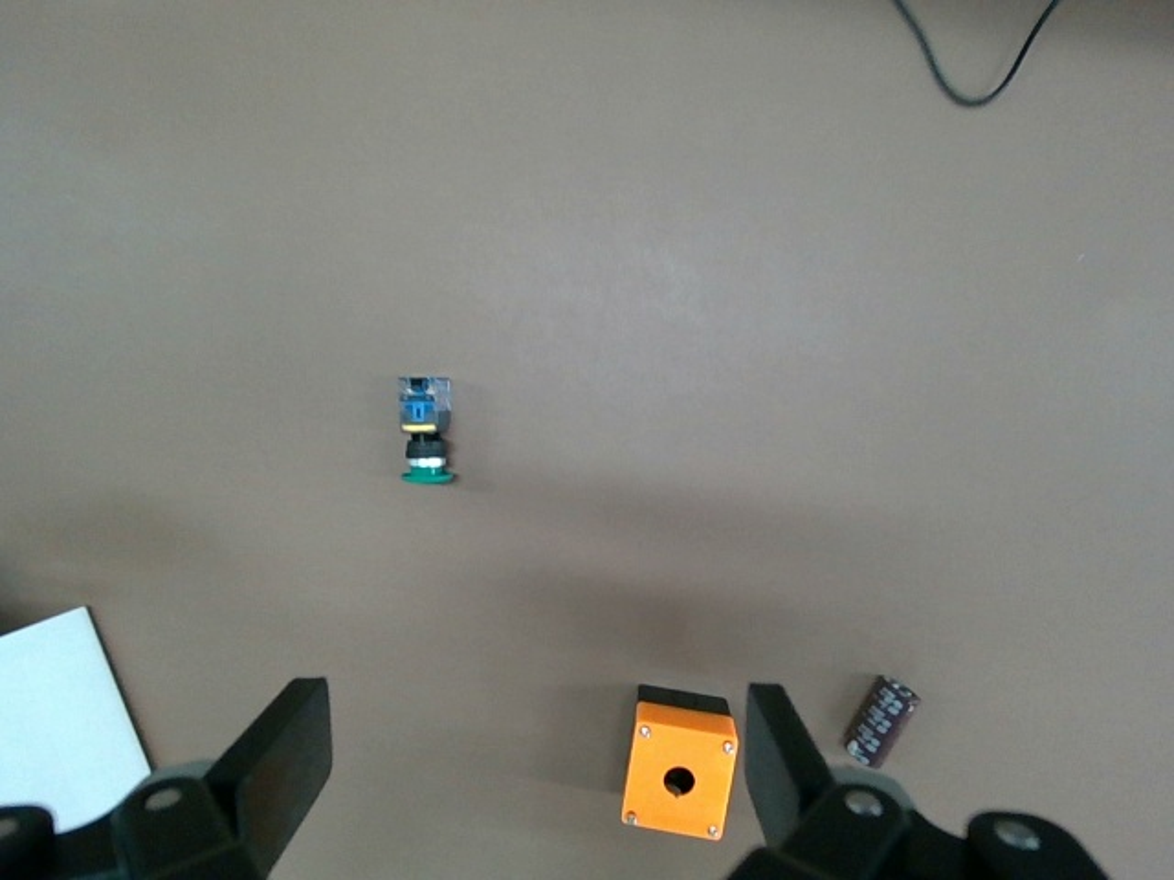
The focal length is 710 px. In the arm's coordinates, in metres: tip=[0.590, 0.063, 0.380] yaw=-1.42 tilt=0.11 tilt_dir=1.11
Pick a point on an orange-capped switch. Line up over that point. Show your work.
Orange-capped switch: pixel (679, 787)
Spot straight below the gripper: (616, 492)
Gap right in the picture ≈ 0.045 m
Gap up in the picture ≈ -0.212 m
Picture right, in the arm's axes = (cos(yaw), sin(yaw)) = (cos(-1.42), sin(-1.42)) = (0.150, -0.989)
Picture up, in the arm's axes = (-sin(yaw), cos(yaw)) = (0.989, 0.150)
Move = gap right × picture right + gap up × picture up = 0.045 × (0.150, -0.989) + (-0.212) × (0.989, 0.150) = (-0.203, -0.076) m
Goal = tip + move = (0.590, 0.063) + (-0.203, -0.076) = (0.387, -0.013) m
Length of the move = √((-0.203)² + (-0.076)²) = 0.217 m
Lined up to begin with (within 0.02 m)? 0.217 ≥ 0.02, so no
